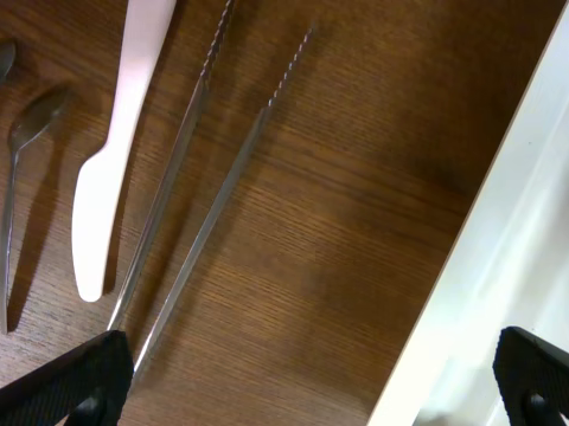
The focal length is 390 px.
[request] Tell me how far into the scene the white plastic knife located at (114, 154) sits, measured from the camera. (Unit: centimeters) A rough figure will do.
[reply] About 20 cm.
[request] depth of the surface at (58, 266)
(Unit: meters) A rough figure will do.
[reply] Around 0.21 m.
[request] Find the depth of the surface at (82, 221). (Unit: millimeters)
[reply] The camera is 207 mm from the surface at (82, 221).
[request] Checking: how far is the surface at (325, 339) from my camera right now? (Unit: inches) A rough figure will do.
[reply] The surface at (325, 339) sits about 8 in away.
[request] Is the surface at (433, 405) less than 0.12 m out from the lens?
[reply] No.
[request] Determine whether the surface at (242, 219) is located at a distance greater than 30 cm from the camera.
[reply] No.
